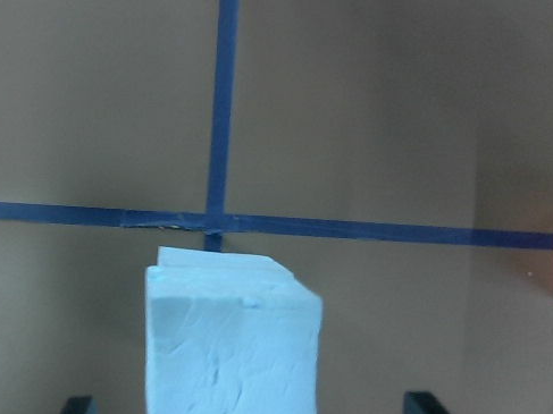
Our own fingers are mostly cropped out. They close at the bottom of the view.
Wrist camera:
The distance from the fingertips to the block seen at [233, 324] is 1 inch.
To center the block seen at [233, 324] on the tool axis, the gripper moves 0.3 cm left and 2.1 cm up.
